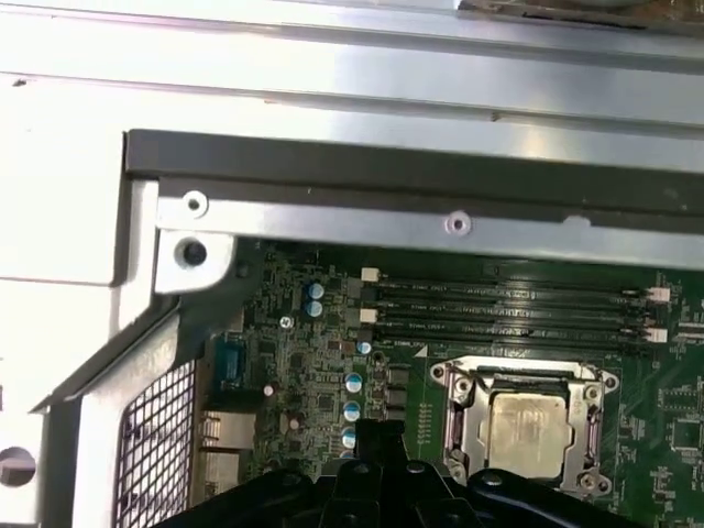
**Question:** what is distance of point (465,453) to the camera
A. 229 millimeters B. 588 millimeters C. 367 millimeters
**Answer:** A.

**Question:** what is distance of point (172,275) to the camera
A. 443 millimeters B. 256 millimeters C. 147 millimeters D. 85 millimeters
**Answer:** D.

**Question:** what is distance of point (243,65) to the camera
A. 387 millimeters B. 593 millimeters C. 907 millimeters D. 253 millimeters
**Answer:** D.

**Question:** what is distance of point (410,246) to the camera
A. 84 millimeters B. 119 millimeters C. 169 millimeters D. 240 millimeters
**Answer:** A.

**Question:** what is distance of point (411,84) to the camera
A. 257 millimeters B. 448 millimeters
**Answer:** A.

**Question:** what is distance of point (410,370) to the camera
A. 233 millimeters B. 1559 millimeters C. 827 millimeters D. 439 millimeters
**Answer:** A.

